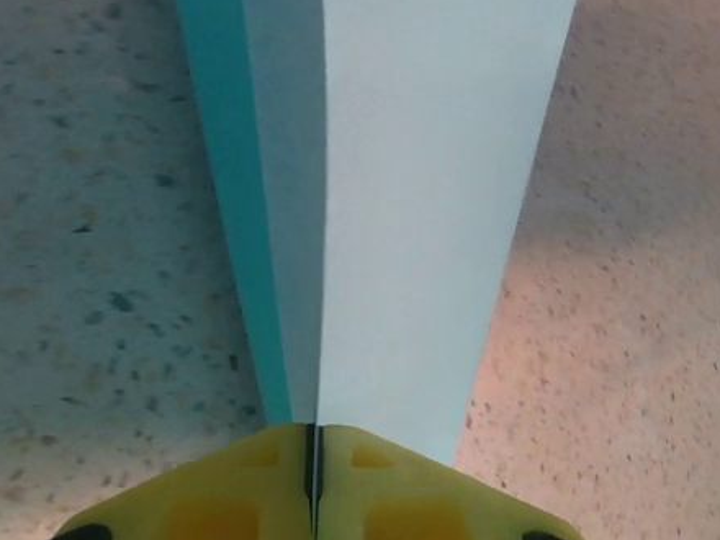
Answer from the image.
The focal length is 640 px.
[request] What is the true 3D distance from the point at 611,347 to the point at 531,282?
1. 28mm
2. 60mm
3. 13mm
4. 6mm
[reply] 2. 60mm
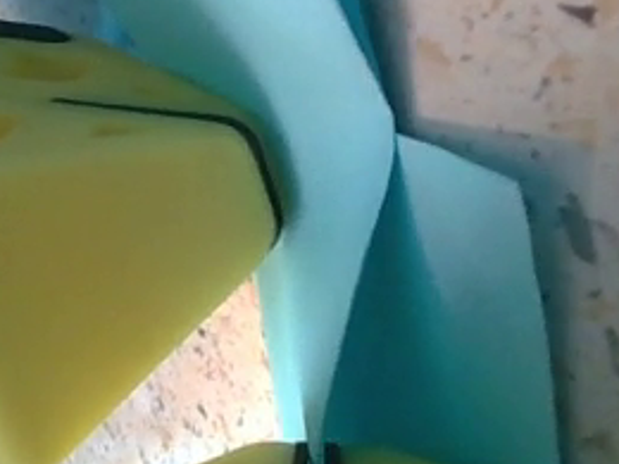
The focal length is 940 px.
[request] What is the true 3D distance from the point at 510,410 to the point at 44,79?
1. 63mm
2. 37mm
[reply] 1. 63mm
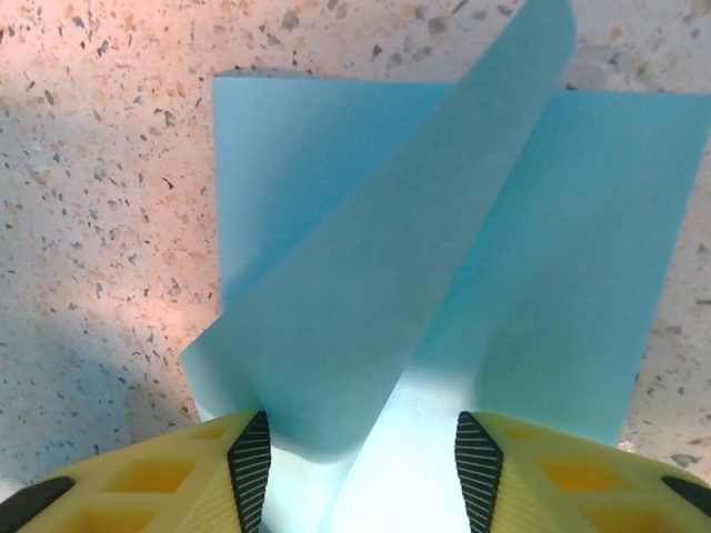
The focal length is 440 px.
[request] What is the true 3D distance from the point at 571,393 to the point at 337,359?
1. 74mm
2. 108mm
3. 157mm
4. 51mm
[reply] 4. 51mm
